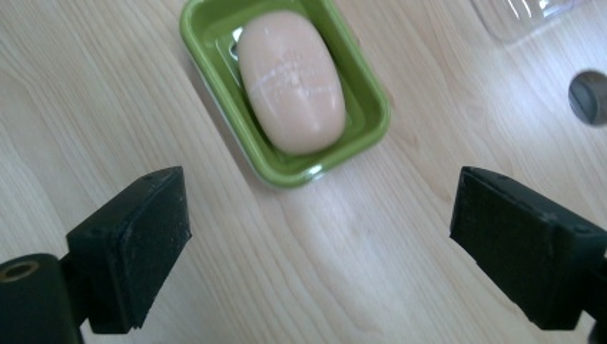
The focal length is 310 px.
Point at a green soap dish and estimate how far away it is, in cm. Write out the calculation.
Position in the image: (214, 17)
Edges: (219, 108), (352, 34)
Size in the image = sqrt((352 - 219)^2 + (108 - 34)^2) = 152 px
Physical size: about 9.7 cm
Distance from the camera = focal length * physical size / size in the image = 310 * 9.7 / 152 = 19.8 cm
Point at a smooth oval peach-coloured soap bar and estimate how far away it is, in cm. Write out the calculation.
Position in the image: (287, 68)
Edges: (249, 98), (333, 66)
Size in the image = sqrt((333 - 249)^2 + (98 - 66)^2) = 90 px
Physical size: about 5.5 cm
Distance from the camera = focal length * physical size / size in the image = 310 * 5.5 / 90 = 18.9 cm
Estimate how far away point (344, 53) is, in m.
0.204
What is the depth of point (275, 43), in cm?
18.6
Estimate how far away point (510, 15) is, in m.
0.256
